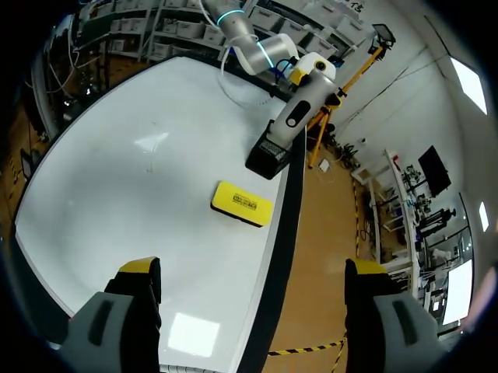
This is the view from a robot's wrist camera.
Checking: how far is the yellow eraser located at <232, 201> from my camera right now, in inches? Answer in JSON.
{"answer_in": 11.3}
